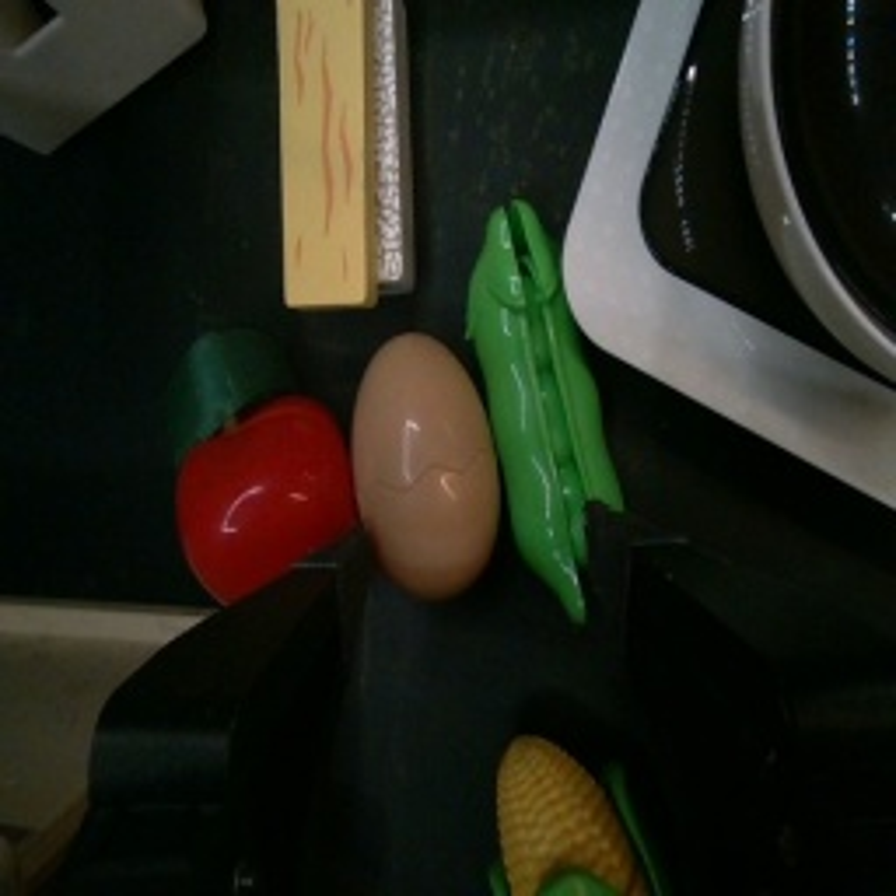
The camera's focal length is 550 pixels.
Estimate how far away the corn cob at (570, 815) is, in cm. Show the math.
Real size ≈ 4.2 cm
Edge pixels: (498, 815), (635, 815)
Apparent size = 635 - 498 = 137 px
Distance = focal length × real size / apparent size = 550 × 4.2 / 137 = 16.9 cm
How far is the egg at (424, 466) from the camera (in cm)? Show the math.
Real size ≈ 3.9 cm
Edge pixels: (356, 478), (494, 455)
Apparent size = √((494 - 356)² + (478 - 455)²) = 140 px
Distance = focal length × real size / apparent size = 550 × 3.9 / 140 = 15.3 cm
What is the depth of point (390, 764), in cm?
20.0
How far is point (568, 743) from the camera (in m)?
0.189
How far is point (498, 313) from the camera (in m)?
0.161
